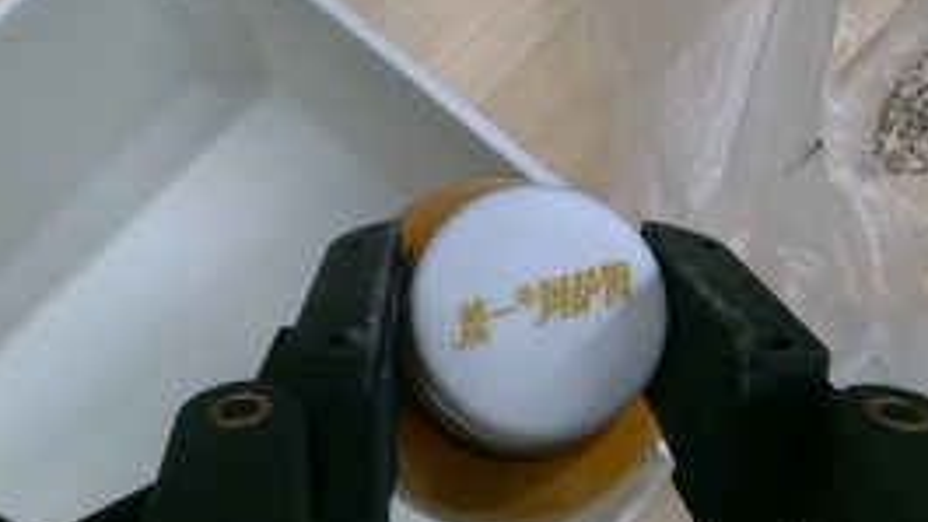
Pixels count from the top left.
The white cap seen at (x=534, y=292) width?
31 mm wide.
Work out how far the white tray seen at (x=26, y=264) is from the camera's viewpoint.
250 mm, roughly.
Estimate the camera's range to the white cap seen at (x=534, y=292).
About 91 mm.
